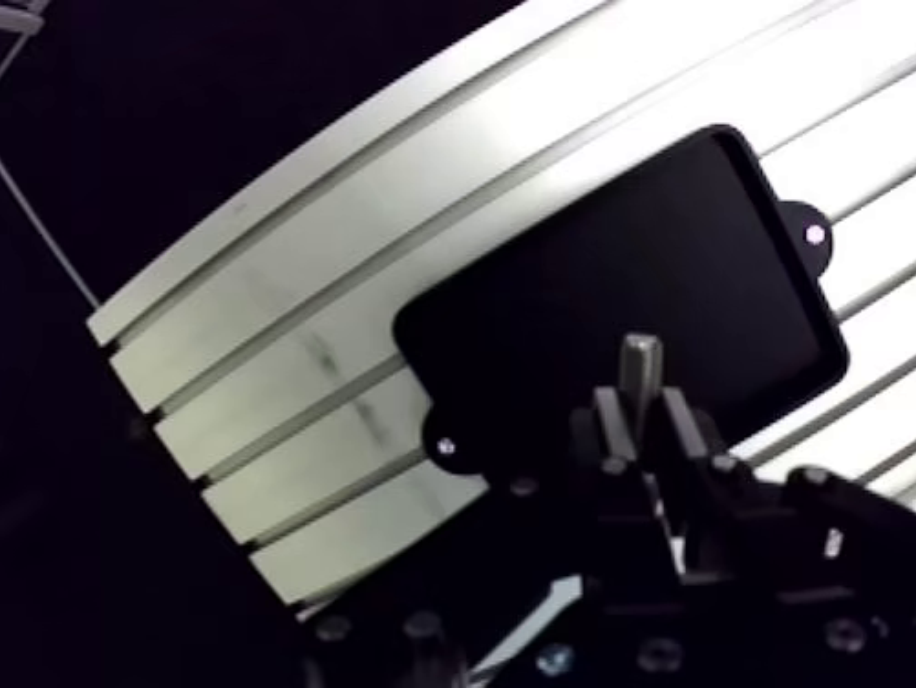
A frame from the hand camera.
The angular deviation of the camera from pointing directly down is 15 deg.
